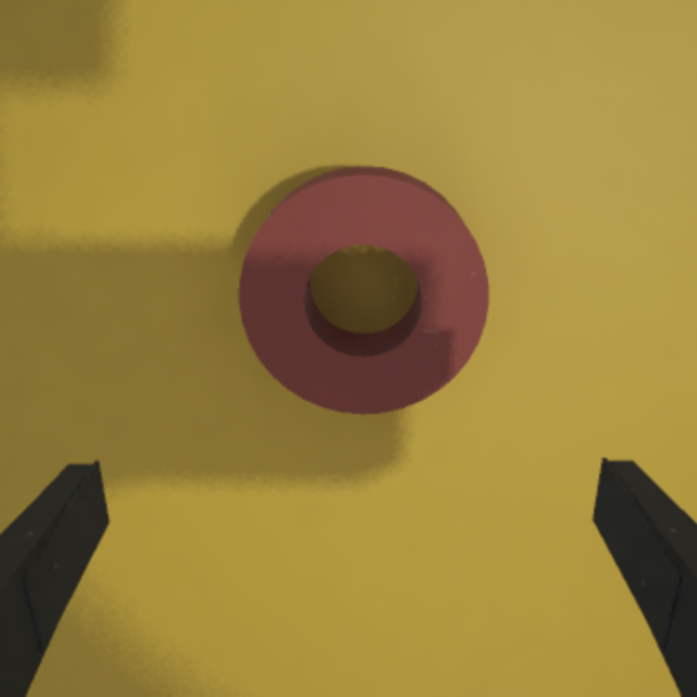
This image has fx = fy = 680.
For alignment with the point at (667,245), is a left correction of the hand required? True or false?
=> False
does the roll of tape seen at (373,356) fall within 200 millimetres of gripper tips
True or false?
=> True
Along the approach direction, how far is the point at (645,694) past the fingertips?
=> Approximately 86 millimetres
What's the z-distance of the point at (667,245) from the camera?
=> Approximately 195 millimetres
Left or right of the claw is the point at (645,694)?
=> Right
